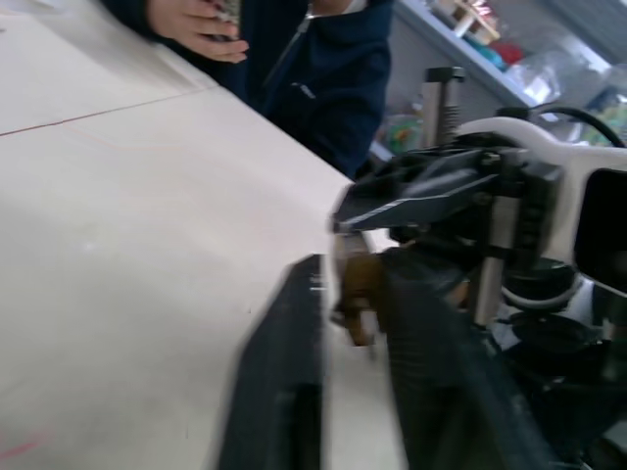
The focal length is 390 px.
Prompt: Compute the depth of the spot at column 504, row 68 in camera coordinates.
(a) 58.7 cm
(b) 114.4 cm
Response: (b) 114.4 cm

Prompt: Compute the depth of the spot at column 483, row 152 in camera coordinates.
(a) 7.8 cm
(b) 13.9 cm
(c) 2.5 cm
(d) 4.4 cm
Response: (b) 13.9 cm

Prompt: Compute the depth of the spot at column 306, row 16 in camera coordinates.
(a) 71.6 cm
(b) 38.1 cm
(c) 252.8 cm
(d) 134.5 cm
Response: (a) 71.6 cm

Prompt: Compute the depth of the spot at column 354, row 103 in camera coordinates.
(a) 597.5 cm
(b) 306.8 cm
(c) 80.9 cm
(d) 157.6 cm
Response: (c) 80.9 cm

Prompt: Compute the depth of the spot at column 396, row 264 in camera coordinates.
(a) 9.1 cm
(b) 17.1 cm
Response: (a) 9.1 cm

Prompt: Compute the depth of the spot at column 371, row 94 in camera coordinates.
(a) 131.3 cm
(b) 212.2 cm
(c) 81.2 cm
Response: (c) 81.2 cm

